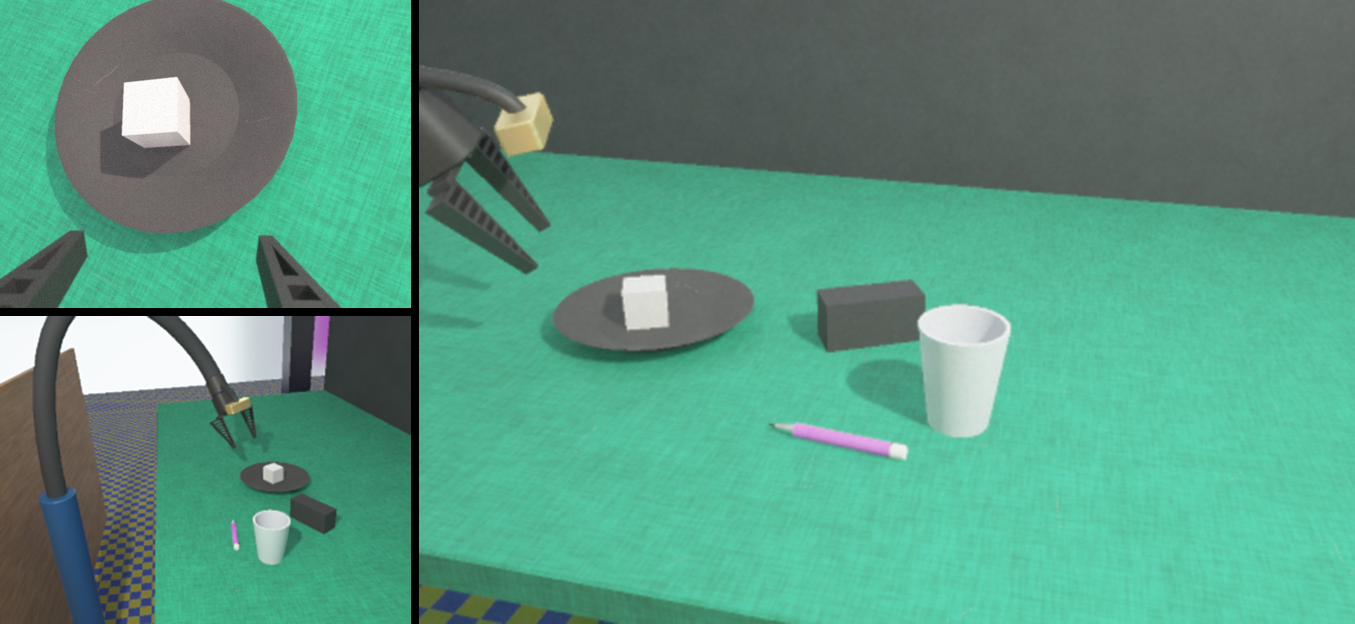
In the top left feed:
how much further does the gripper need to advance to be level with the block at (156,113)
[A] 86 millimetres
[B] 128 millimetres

A

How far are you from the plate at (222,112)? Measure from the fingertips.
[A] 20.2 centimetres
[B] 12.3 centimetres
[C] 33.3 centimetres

B

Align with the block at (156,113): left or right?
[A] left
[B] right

A

